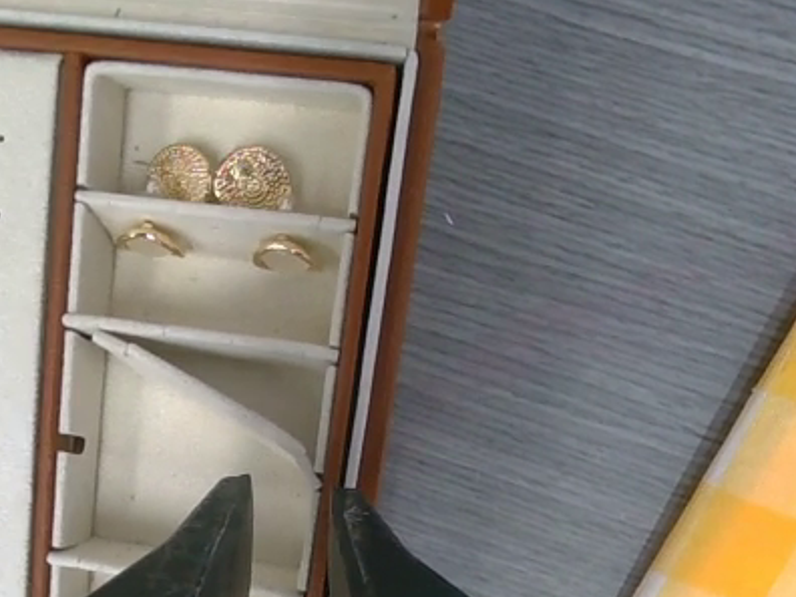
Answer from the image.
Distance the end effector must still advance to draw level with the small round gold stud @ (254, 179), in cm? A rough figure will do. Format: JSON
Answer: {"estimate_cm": 5}
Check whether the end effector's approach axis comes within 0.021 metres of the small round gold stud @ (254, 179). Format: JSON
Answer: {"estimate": false}
